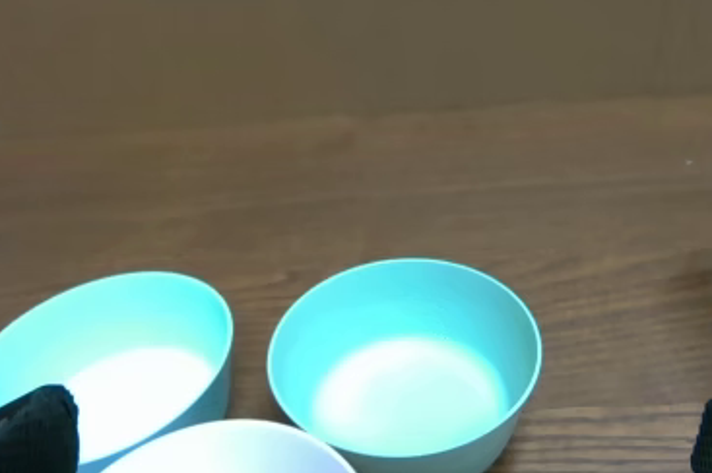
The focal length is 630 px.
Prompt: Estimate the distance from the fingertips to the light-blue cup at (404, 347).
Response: 9.5 in

